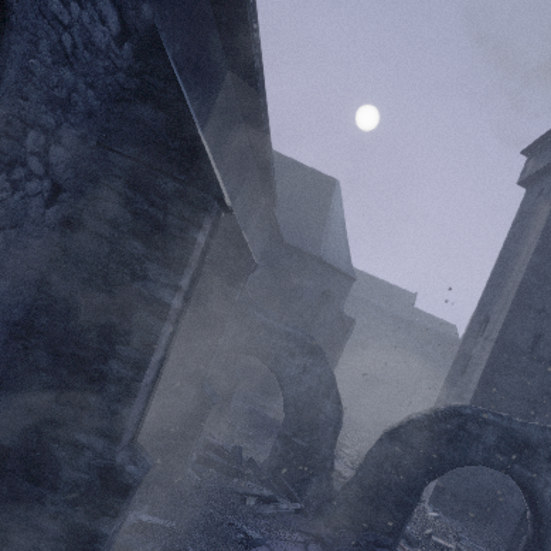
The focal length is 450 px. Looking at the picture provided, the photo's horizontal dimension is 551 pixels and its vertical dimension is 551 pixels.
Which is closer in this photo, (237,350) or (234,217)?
(234,217)

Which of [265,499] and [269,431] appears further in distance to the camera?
[269,431]

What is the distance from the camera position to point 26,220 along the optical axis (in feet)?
13.3

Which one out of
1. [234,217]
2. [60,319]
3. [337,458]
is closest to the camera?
[60,319]

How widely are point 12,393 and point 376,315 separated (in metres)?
38.2

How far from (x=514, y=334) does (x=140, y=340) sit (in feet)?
48.6

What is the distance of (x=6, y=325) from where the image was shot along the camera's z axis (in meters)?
4.30

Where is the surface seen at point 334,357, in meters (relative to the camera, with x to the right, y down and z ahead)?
(3.10, 4.27, 22.55)

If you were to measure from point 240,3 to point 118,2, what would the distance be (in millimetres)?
1551

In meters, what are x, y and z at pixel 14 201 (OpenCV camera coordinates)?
(-1.98, -0.53, 3.86)

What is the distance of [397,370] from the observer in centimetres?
3590

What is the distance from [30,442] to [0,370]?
731mm

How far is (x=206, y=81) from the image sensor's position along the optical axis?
6.51 meters

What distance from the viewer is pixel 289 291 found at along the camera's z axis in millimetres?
22122

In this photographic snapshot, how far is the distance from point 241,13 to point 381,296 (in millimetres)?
49797

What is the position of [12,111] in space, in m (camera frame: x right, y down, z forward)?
(-1.78, -1.09, 3.53)

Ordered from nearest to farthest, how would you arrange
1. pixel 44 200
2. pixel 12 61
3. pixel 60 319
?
1. pixel 12 61
2. pixel 44 200
3. pixel 60 319

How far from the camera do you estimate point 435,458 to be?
9302 mm

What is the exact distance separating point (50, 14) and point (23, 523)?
428 cm

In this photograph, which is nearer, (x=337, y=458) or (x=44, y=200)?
(x=44, y=200)

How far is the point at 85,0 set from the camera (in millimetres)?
3845

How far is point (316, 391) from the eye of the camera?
10971 mm

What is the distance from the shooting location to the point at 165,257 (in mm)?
4498
